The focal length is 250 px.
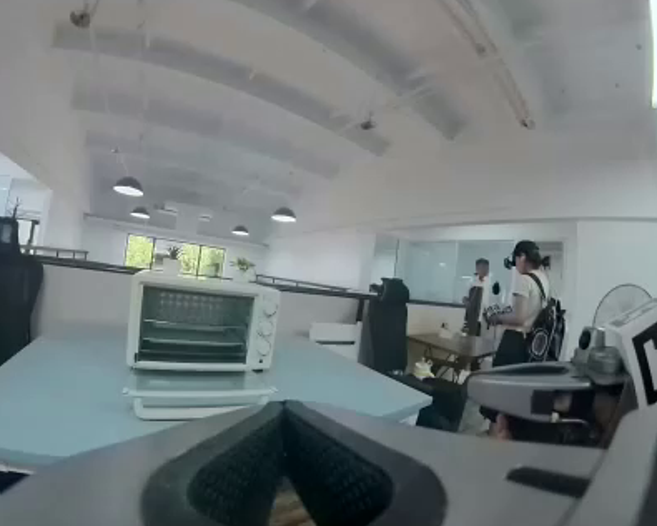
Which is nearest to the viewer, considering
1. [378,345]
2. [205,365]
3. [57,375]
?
[57,375]

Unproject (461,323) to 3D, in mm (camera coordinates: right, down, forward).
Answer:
(1386, 606, 2486)

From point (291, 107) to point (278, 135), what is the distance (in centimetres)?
78.3

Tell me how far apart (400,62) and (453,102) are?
3.200 feet

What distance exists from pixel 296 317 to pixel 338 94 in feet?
10.569

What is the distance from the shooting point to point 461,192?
11.424 feet

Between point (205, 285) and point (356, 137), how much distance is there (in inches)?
164.43

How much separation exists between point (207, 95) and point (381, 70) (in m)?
2.418

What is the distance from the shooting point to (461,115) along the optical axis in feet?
10.586

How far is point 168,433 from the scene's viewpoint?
6.2 centimetres

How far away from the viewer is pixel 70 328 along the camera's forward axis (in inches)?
23.86

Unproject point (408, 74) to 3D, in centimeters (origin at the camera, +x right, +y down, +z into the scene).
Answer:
(103.8, -226.4, 267.5)

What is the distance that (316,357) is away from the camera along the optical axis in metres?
1.026

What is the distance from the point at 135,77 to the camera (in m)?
2.369

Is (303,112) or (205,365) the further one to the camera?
(303,112)

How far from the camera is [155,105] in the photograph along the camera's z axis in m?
2.968

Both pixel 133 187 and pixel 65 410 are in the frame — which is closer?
pixel 65 410

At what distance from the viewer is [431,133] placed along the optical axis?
3.721 meters

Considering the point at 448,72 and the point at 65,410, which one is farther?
the point at 448,72

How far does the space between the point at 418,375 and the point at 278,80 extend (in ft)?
12.087

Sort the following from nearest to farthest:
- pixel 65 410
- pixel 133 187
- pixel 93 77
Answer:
pixel 65 410 < pixel 93 77 < pixel 133 187

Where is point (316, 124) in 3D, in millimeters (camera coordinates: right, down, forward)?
(-126, -2202, 3736)

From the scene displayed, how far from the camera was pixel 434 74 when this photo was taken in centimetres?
260.8
